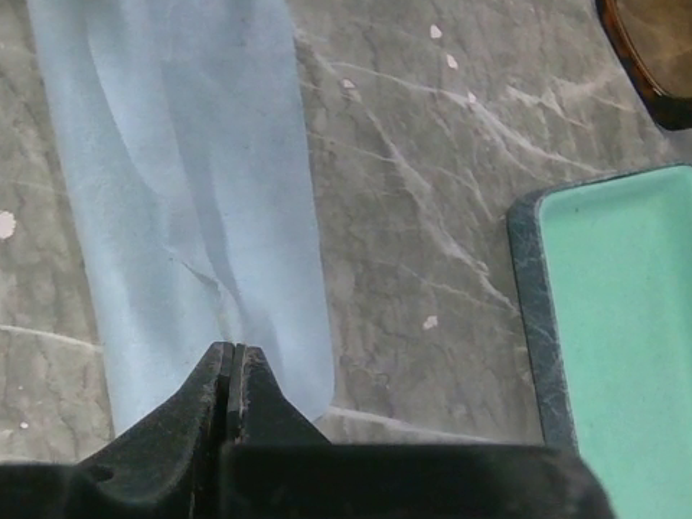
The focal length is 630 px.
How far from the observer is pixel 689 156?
244 mm

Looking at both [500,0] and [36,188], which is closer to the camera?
[36,188]

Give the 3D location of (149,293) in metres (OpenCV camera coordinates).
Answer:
(-0.055, 0.009, 0.168)

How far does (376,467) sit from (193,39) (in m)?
0.17

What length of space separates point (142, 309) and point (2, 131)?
0.06m

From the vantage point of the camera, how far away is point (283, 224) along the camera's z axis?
0.19m

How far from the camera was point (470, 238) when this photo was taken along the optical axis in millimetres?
211

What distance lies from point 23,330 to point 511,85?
0.17 metres

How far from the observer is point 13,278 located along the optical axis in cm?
16.0

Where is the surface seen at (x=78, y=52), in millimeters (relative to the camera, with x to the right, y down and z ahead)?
(-72, -56, 163)

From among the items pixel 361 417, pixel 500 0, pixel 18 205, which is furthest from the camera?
pixel 500 0

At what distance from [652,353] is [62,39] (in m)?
0.21

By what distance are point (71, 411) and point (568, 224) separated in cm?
16.8

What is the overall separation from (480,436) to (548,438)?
2.4 cm

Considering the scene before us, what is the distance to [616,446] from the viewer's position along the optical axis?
0.23 meters

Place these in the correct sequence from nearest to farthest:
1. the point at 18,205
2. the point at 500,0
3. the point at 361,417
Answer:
the point at 18,205 → the point at 361,417 → the point at 500,0

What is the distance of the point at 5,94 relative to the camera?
162mm

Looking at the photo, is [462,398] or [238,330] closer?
[238,330]

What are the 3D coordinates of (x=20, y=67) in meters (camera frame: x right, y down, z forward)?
(-0.090, -0.053, 0.164)

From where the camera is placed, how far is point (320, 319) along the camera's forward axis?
0.626 ft

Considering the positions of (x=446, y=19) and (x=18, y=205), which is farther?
(x=446, y=19)

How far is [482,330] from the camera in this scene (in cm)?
21.2

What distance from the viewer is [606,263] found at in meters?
0.23
